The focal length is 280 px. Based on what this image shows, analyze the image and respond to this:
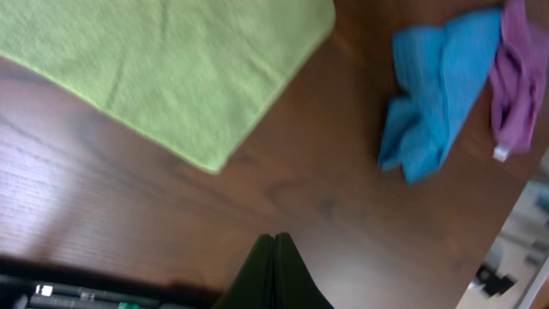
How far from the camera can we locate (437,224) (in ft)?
1.736

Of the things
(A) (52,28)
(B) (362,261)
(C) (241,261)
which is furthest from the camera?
(B) (362,261)

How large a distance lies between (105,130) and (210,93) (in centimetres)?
11.7

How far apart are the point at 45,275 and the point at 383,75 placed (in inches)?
19.30

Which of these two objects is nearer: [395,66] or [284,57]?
[284,57]

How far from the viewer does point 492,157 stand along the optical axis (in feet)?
1.777

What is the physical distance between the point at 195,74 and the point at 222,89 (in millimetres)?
34

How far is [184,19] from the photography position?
0.289 m

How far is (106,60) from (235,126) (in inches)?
5.84

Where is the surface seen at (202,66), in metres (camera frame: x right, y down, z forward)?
(-0.077, -0.095, 0.306)

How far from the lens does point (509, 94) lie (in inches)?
18.40

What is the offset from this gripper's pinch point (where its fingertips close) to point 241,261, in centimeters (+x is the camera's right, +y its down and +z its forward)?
(-4.3, 11.8, 29.8)

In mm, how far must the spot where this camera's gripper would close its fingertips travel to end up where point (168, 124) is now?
254

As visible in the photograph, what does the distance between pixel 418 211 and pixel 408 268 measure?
119 mm

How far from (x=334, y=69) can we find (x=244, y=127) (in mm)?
145

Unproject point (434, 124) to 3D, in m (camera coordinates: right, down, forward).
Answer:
(0.248, -0.043, 0.423)

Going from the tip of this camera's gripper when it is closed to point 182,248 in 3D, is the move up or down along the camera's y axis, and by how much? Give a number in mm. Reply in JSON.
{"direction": "down", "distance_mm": 88}

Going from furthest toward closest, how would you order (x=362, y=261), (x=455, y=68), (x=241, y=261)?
(x=362, y=261), (x=455, y=68), (x=241, y=261)

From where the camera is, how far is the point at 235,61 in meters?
0.318

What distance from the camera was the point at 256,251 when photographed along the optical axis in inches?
3.04

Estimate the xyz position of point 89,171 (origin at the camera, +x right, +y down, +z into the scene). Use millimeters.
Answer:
(-196, 20, 297)

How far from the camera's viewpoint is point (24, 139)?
0.885 ft

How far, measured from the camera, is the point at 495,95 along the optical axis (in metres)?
0.484

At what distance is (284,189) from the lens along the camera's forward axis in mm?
388

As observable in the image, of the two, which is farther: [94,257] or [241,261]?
[241,261]

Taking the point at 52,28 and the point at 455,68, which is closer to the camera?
the point at 52,28

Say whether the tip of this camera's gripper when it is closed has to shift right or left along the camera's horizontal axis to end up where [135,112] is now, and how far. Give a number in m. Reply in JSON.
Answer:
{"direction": "left", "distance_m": 0.146}
